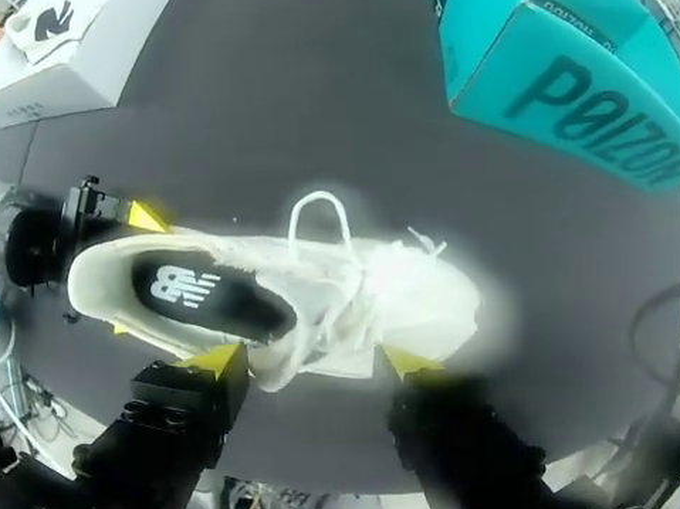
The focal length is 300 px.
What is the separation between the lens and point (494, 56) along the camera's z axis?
16.5 cm

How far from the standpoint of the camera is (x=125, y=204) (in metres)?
0.20

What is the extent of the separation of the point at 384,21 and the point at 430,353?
34.2cm

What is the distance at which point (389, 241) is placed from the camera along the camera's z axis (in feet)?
0.83

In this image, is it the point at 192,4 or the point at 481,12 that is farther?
the point at 192,4

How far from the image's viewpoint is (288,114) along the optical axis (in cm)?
25.5

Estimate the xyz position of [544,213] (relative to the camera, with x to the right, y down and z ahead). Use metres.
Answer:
(0.219, -0.039, 0.263)

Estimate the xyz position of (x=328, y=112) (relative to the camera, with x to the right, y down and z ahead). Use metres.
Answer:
(-0.009, -0.132, 0.257)

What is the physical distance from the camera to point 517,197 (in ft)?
0.86

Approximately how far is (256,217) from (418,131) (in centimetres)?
17.0

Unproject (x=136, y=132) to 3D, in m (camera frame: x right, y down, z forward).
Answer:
(-0.216, -0.129, 0.248)

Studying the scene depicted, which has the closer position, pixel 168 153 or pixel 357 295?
pixel 357 295

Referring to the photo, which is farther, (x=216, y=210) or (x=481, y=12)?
(x=216, y=210)

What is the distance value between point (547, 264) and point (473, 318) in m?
0.14

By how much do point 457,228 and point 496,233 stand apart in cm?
4.3

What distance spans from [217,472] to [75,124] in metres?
0.45

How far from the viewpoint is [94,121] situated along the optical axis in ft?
0.81

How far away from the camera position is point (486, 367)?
25.4 centimetres

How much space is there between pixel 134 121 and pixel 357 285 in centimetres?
29.4

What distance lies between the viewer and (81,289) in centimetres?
13.3

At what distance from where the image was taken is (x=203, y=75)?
0.831 feet
